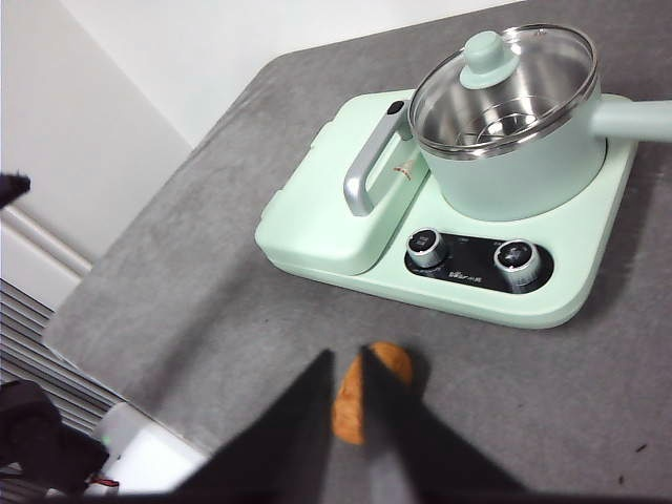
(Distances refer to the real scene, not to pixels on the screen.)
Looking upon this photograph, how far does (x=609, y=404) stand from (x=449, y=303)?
0.136m

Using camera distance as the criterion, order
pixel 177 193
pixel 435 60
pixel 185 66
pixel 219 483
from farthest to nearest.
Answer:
pixel 185 66
pixel 177 193
pixel 435 60
pixel 219 483

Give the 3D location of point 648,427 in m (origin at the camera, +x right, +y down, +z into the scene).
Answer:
(0.209, 0.122, 0.327)

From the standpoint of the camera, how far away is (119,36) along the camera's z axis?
4.412 feet

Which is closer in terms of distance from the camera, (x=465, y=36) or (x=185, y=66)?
(x=465, y=36)

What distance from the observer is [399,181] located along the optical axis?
1.591 ft

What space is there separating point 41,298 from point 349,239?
1362 mm

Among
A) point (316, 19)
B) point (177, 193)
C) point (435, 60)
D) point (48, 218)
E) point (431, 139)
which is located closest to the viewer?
point (431, 139)

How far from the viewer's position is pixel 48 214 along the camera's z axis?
142.2 cm

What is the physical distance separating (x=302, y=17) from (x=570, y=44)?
73.1 centimetres

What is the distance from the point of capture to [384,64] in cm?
83.5

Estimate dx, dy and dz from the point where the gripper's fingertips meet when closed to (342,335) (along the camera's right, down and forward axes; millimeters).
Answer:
(-3, 61, 382)

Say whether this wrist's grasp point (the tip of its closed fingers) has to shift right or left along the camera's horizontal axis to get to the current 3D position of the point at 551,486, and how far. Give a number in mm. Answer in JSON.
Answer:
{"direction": "right", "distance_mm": 144}

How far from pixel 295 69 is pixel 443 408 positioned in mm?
822

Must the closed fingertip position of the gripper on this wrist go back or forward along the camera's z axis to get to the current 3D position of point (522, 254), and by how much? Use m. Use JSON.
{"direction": "forward", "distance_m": 0.250}

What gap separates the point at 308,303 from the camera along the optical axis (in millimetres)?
559

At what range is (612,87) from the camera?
1.771 feet

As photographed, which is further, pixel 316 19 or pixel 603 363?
pixel 316 19

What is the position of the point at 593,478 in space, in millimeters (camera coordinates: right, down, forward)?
(170, 156, 324)

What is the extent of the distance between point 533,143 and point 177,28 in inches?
44.33

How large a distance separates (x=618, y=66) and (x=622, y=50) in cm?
3.1

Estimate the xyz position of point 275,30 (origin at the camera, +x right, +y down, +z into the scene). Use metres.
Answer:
(-0.153, -0.489, 1.059)

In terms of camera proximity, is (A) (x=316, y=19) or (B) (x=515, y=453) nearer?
(B) (x=515, y=453)

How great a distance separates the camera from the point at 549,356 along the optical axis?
38.8 cm

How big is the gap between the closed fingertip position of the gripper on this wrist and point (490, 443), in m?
0.296

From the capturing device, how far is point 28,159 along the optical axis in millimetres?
1354

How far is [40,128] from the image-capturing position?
4.451 ft
